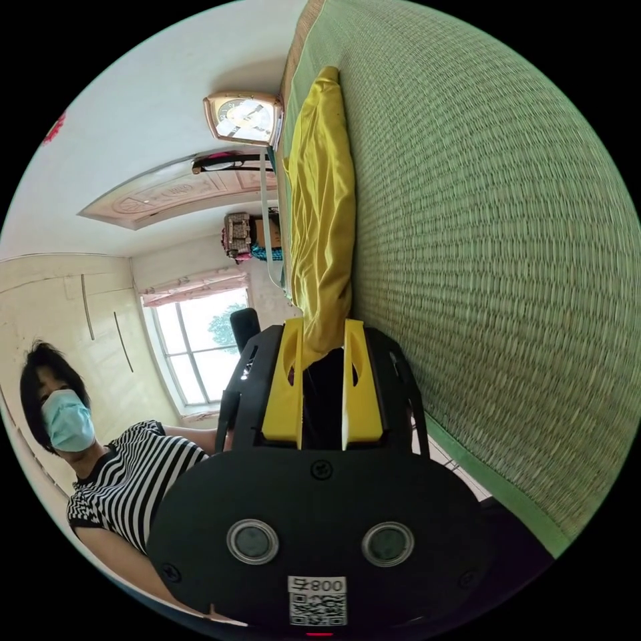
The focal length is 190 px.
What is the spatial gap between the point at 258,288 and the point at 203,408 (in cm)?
271.4

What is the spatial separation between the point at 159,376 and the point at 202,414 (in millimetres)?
1161

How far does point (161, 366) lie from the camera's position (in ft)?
9.097

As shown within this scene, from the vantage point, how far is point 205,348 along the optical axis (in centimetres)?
304.2

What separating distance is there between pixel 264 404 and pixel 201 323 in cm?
352.5

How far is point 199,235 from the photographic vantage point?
7.419ft

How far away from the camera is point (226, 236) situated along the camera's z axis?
1.926 metres

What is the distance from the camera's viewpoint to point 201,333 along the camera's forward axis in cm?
294.1

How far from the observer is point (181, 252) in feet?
7.644

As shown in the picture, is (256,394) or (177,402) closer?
(256,394)

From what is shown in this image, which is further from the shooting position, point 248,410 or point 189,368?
point 189,368

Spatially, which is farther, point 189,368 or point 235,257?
point 189,368

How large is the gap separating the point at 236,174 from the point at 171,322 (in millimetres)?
2857

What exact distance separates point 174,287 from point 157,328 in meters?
1.040

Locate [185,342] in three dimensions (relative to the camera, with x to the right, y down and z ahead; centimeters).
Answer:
(-253.8, 32.3, 291.1)

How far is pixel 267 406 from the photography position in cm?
6.8

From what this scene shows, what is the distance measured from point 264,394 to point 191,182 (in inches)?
73.51

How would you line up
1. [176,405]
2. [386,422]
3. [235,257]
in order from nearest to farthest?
[386,422] → [235,257] → [176,405]

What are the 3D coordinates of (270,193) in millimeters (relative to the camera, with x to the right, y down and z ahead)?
(-566, -1367, 1645)

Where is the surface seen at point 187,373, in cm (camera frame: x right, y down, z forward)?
(-270.3, 95.7, 309.9)

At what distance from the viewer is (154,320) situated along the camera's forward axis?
8.640 feet

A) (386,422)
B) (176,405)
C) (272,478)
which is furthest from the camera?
(176,405)

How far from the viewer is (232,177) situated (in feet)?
3.896
